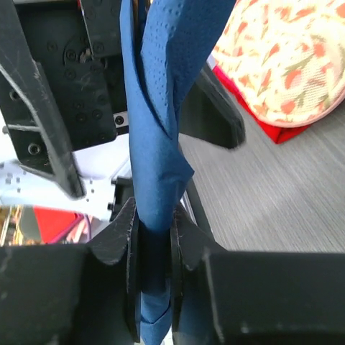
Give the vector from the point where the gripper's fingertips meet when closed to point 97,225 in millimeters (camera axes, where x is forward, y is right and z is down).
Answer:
(694, -219, 142)

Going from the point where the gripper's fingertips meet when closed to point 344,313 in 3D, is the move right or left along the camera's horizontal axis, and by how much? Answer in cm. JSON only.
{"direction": "right", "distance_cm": 2.6}

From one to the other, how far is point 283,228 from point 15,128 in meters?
0.359

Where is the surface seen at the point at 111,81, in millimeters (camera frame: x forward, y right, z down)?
(179, -39, -59)

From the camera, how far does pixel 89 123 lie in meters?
0.171

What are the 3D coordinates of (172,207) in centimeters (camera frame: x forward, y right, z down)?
(10.2, 0.0, 1.3)

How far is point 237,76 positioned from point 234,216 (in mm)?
237

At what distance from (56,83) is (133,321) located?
13.5cm

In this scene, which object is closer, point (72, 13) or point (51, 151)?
point (51, 151)

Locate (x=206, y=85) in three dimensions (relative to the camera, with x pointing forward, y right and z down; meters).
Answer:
(0.131, 0.016, -0.040)

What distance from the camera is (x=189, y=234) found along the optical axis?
3.72 inches

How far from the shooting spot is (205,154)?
0.578 meters

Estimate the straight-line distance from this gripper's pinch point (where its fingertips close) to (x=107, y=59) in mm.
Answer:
96

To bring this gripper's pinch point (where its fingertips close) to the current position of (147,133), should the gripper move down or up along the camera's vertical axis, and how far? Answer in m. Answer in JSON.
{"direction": "up", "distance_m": 0.030}

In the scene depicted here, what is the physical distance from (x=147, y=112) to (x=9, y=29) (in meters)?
0.092

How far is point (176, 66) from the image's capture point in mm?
78

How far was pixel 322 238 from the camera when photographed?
1.152 feet

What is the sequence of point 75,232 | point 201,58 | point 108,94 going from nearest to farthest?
point 201,58 < point 108,94 < point 75,232

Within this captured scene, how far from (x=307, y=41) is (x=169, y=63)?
365 millimetres

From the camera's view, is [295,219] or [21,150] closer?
[21,150]

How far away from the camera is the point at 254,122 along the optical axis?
0.505 m

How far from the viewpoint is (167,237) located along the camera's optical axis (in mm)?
106

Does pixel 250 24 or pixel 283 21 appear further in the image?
pixel 250 24

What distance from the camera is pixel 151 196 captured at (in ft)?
0.320

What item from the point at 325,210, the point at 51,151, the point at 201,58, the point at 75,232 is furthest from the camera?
the point at 75,232

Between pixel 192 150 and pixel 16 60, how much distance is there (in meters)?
0.509

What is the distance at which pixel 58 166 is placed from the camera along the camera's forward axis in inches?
4.05
